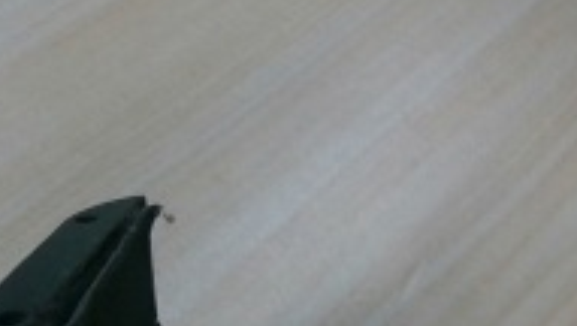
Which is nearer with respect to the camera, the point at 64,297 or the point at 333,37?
the point at 64,297

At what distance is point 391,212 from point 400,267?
0.044ft

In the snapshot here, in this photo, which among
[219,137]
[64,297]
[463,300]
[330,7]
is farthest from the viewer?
[330,7]

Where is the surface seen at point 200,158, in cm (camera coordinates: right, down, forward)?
(-2.0, -0.1, 15.7)

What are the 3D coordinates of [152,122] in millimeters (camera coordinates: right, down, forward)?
(-33, -10, 162)

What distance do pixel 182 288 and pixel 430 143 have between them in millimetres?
68

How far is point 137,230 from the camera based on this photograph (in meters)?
0.086

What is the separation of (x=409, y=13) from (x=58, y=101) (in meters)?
0.095

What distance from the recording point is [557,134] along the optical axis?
6.37 inches

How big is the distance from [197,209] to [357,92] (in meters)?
0.051

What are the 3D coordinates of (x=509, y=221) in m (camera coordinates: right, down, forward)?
(0.051, 0.014, 0.149)

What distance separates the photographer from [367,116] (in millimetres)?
164

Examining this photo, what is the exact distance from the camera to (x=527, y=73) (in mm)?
171

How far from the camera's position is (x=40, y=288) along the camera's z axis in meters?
0.071

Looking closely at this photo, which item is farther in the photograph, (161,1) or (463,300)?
(161,1)

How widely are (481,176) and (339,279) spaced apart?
0.044 m

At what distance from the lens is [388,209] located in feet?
0.493

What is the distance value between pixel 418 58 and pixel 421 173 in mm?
35

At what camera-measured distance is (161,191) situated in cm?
15.2

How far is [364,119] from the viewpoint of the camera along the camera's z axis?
0.163m

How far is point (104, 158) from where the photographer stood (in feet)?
0.513

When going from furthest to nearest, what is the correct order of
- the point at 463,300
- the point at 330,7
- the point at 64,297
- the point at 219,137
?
the point at 330,7 > the point at 219,137 > the point at 463,300 > the point at 64,297
